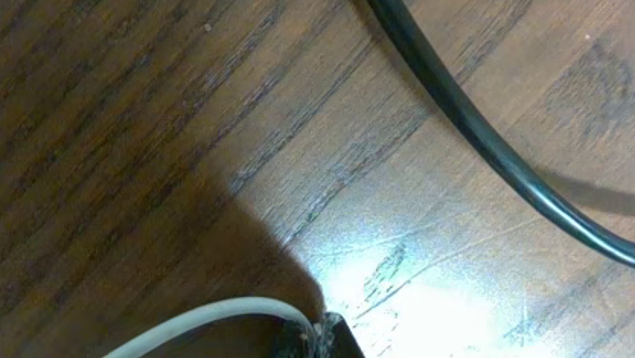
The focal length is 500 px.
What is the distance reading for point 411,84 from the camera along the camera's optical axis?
92 millimetres

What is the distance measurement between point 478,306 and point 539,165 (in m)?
0.032

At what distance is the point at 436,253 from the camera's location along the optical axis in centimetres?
10.1

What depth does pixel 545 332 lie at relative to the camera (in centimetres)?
11.2

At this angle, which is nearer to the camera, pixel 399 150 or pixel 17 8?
pixel 17 8

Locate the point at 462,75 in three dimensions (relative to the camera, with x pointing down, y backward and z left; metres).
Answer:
(-0.019, -0.095, -0.027)

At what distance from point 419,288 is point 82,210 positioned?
0.215 ft

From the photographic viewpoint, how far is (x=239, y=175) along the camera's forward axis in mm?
87

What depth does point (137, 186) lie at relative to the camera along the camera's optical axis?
3.25 inches

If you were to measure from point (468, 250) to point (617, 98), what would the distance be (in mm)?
44

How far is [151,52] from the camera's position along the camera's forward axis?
7.9 centimetres

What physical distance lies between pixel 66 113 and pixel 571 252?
10.5 centimetres

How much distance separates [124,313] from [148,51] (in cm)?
4.6

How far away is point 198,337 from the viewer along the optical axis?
0.090 metres

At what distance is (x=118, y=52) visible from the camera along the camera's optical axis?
0.256 ft

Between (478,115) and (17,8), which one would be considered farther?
(478,115)

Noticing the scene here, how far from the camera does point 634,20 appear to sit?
0.102 meters

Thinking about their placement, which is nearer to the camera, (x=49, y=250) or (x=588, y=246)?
(x=49, y=250)

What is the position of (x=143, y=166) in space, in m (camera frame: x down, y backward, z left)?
(-0.002, -0.082, 0.029)

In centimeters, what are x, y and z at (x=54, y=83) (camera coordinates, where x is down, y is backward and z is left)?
(-1.5, -7.6, 4.1)

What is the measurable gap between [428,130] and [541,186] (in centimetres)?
2.6
